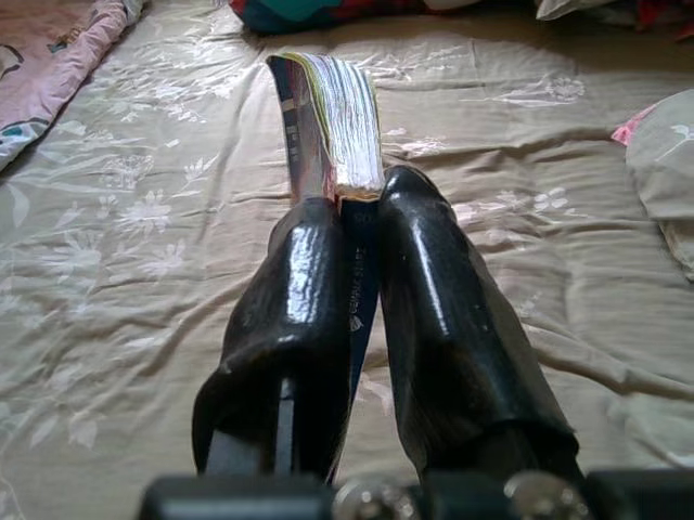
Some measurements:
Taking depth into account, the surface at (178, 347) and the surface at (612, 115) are 694 mm apart.
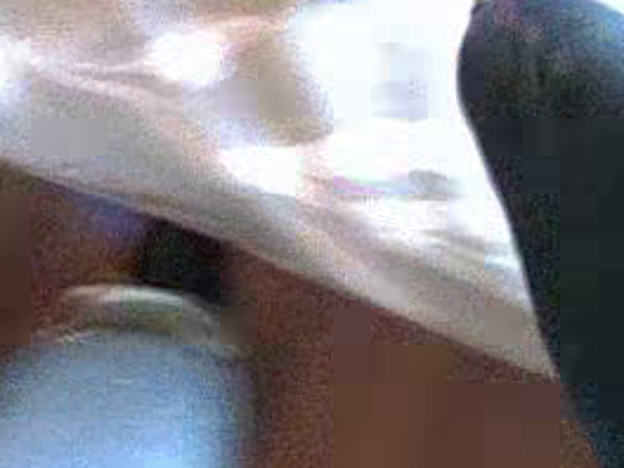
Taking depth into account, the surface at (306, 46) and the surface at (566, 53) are 157 mm apart.
